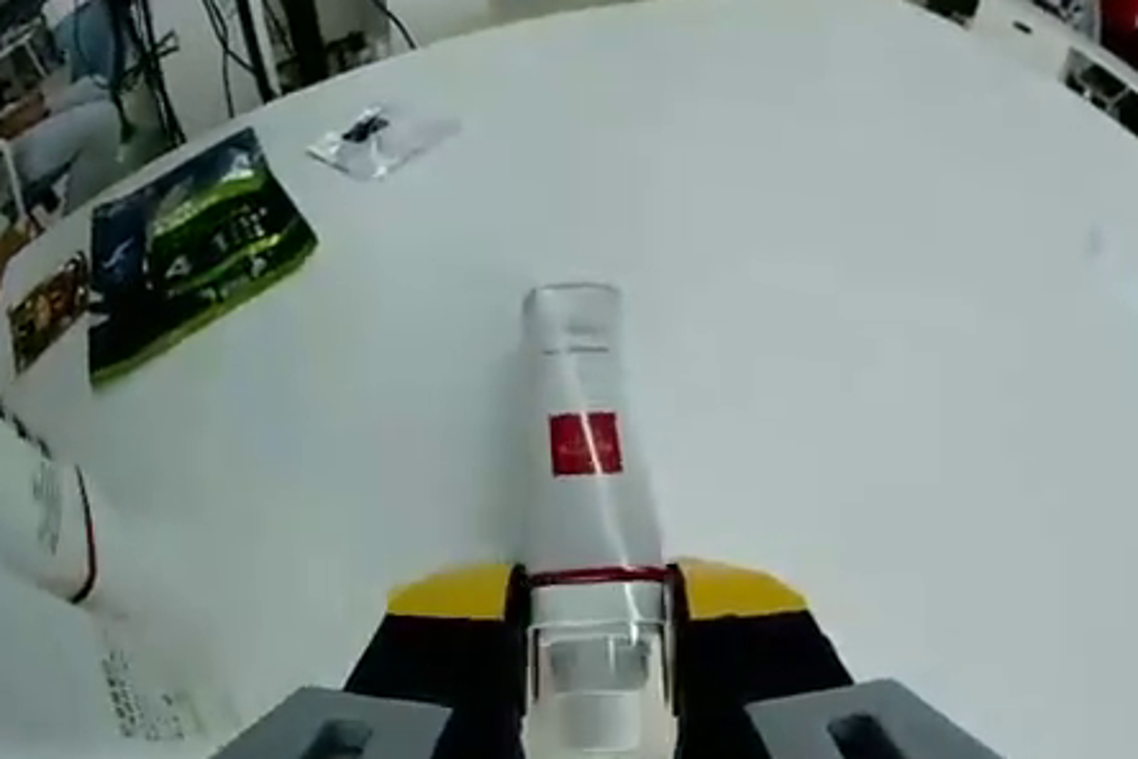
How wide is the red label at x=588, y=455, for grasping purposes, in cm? roughly 1.5 cm
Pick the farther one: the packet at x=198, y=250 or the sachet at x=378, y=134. The sachet, I'd say.
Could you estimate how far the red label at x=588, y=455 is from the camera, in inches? Roughly 4.5 in from the viewpoint.
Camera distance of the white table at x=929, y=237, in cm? Depth: 22.1 cm.
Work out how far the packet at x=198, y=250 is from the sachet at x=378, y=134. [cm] Estimated: 11.4 cm.
